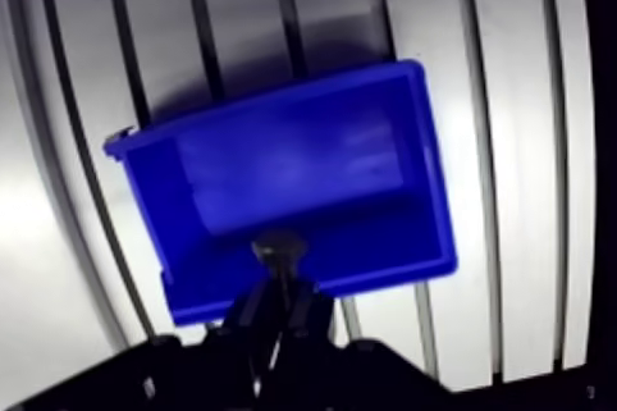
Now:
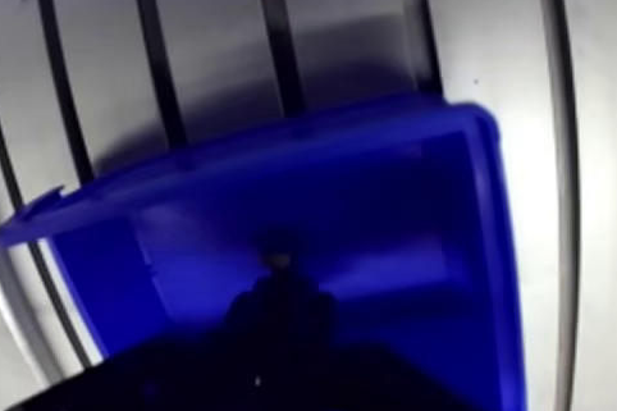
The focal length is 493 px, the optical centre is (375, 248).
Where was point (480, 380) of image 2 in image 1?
[426, 242]
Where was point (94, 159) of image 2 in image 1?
[152, 108]
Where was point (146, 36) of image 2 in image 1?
[197, 23]
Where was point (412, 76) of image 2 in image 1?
[376, 52]
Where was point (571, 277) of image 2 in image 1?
[490, 188]
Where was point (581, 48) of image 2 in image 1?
[487, 30]
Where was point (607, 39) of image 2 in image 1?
[505, 24]
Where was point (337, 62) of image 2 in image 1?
[328, 42]
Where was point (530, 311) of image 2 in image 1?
[462, 211]
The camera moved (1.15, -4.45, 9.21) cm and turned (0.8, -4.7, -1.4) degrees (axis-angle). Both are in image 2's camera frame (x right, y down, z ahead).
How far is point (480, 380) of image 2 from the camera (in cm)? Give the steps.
Match in image 1: (426, 242)
Lens distortion: small
With the camera's turn undone = (426, 242) rotated by (-0.8, 4.7, 1.4) degrees = (467, 251)
Disparity in y = 251 - 380 = -129 px
Pixels from centre = 251 - 248 = 3 px
Depth = (focal length × move down - pixels from centre × move ahead) / disparity = (493 × (-4.45) - 3 × 9.21) / (-129) = (-2193.85 - 27.63) / (-129) = -2221.48 / (-129) = 17.2 cm
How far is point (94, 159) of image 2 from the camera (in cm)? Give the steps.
Match in image 1: (152, 108)
Lens distortion: too large to triangulate
Depth by eye ≈ 18.4 cm
